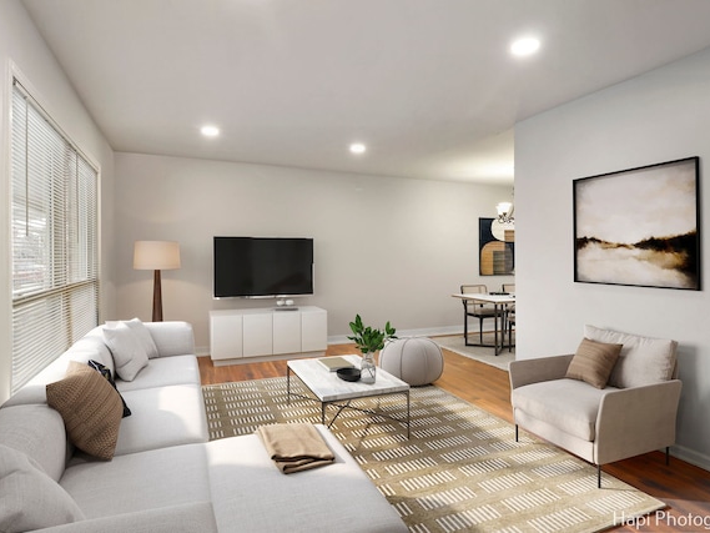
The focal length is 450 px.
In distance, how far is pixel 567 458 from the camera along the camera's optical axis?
9.13 feet

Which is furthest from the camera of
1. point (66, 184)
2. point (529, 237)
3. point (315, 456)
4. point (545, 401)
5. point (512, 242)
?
point (512, 242)

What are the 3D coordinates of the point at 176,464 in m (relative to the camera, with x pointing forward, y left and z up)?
(1.89, 0.75, -0.83)

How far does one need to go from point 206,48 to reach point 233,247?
10.9 feet

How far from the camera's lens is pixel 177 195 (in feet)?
18.8

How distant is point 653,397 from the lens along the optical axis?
8.28 ft

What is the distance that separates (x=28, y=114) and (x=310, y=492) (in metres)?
2.50

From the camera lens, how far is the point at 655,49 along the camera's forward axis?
2.69m

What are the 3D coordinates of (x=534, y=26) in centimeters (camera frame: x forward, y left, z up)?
(245, -100, 133)

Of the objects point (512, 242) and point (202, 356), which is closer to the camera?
point (202, 356)

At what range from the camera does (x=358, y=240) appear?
6731 mm

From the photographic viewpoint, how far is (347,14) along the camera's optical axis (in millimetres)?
2361

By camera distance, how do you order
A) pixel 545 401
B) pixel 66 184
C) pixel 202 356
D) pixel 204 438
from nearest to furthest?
pixel 204 438 → pixel 545 401 → pixel 66 184 → pixel 202 356

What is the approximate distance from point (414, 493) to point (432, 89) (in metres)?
2.76

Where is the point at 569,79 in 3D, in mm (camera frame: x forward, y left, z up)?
(3149, -1534, 1336)

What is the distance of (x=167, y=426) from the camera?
2.30 meters

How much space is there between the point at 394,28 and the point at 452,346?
4.65 metres

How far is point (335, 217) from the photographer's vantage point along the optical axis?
21.5ft

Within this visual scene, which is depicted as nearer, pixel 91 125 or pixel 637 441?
pixel 637 441

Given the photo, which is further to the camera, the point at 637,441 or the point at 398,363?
the point at 398,363

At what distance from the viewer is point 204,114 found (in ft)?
13.1

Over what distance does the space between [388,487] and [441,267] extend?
5.14 meters

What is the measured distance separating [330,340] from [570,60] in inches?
187
